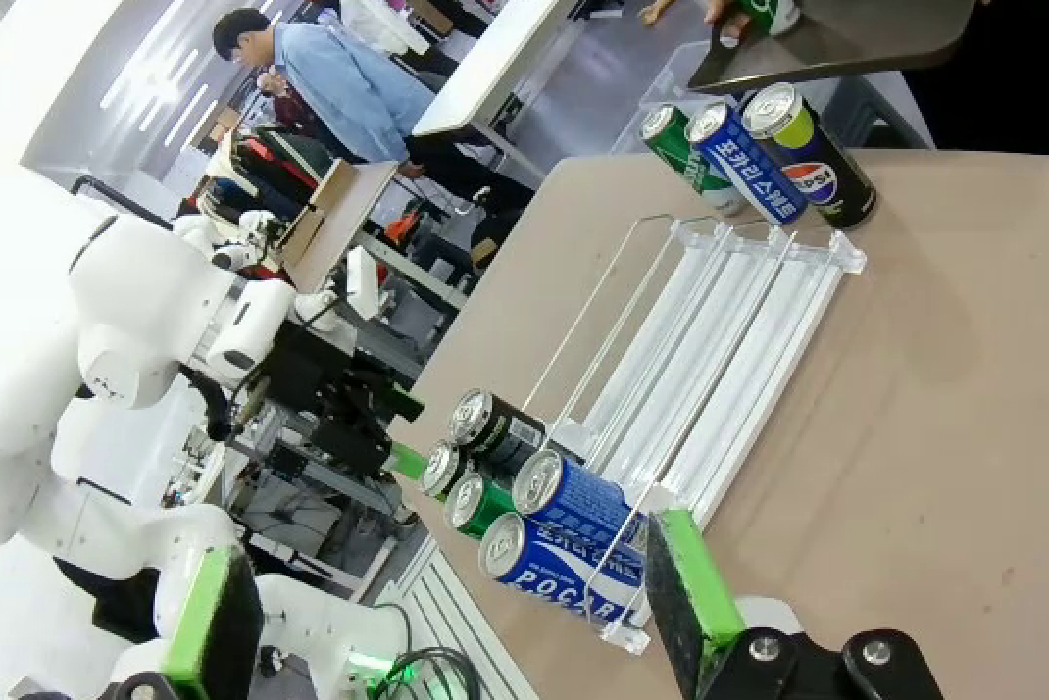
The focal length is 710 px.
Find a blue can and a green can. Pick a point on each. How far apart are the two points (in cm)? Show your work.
Blue can: pixel (716, 134), depth ≈ 58.4 cm
Green can: pixel (475, 502), depth ≈ 57.0 cm
Offset in the image plane ≈ 37.7 cm
Depth offset = 58.4 - 57.0 = 1.4 cm
Total distance = √(offset in the image plane² + depth offset²) = √(37.7² + 1.4²) = 37.7 cm
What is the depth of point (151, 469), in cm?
304.8
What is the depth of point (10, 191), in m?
2.85
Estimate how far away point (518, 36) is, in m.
2.01
